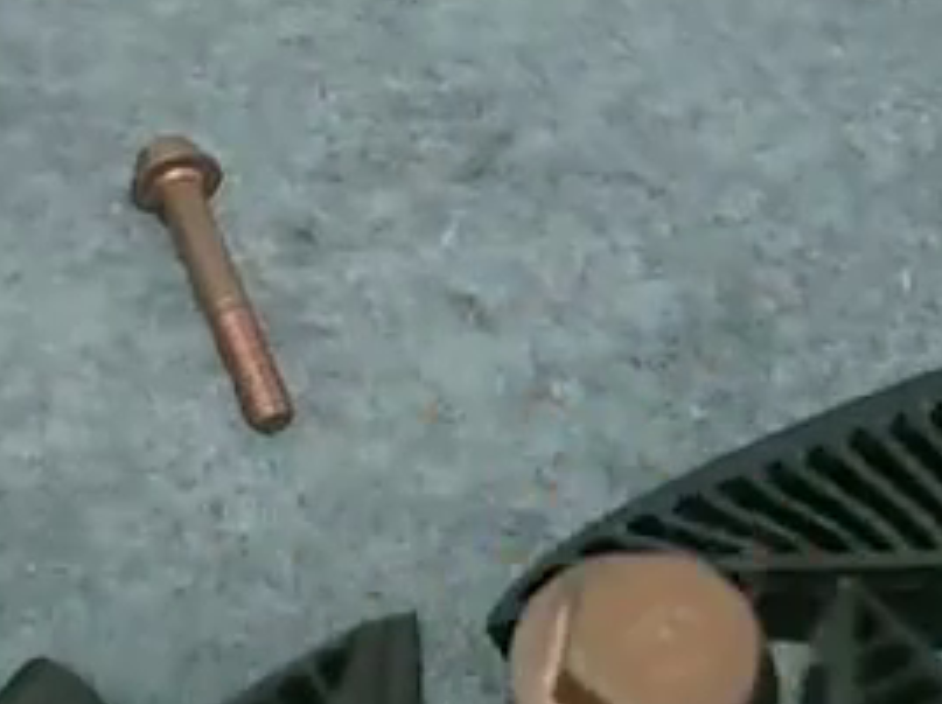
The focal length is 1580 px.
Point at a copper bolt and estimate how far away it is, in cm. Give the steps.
Position in the image: (635, 677)
Edge pixels: (509, 686), (775, 686)
Size in pixels = 775 - 509 = 266 px
Physical size ≈ 2.1 cm
Distance = focal length · physical size / size in pixels = 1580 · 2.1 / 266 = 12.5 cm
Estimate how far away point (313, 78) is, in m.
0.39
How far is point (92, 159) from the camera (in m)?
0.35
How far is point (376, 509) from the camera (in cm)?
31.7
